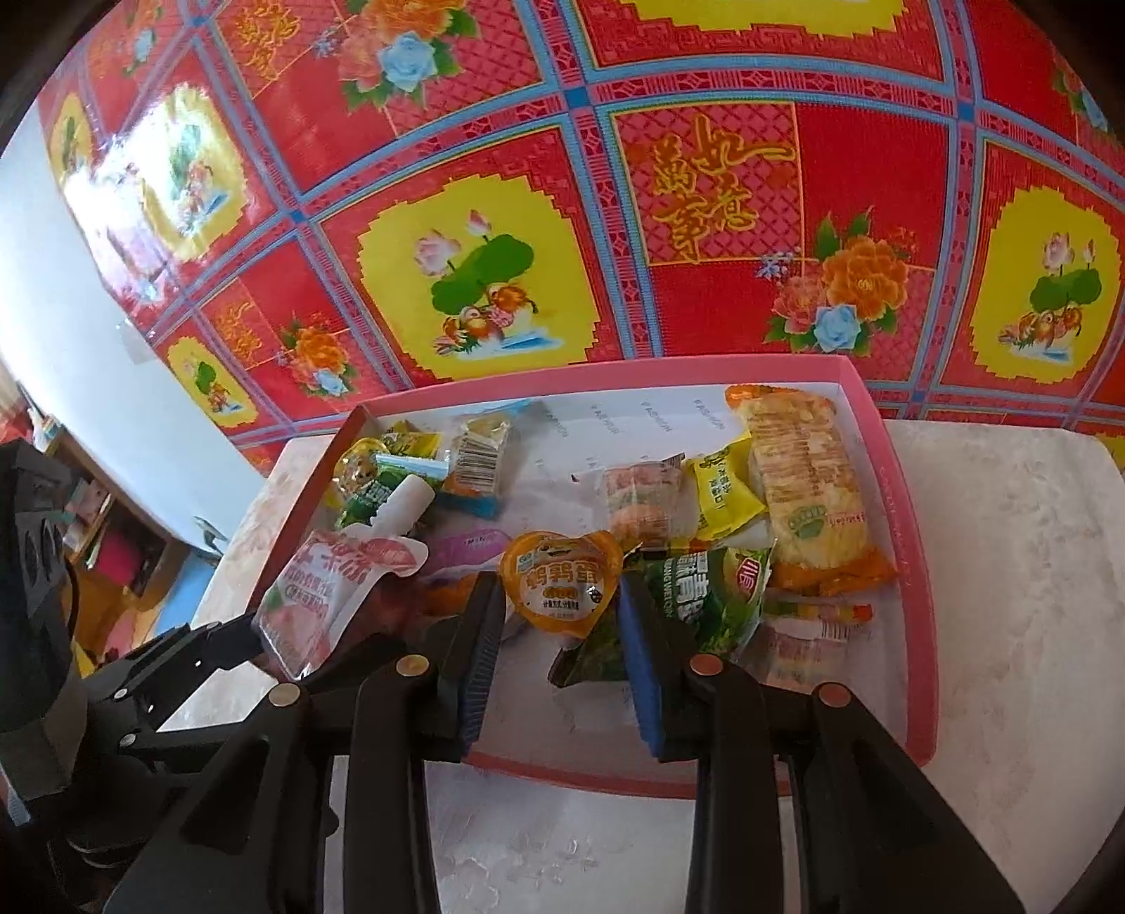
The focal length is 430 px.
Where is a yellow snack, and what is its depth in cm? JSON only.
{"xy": [560, 582], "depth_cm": 12.2}
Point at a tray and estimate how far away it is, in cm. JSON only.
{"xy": [607, 414], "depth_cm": 22.3}
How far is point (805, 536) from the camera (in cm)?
13.1
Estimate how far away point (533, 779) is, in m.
0.105
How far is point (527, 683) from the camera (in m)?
0.149
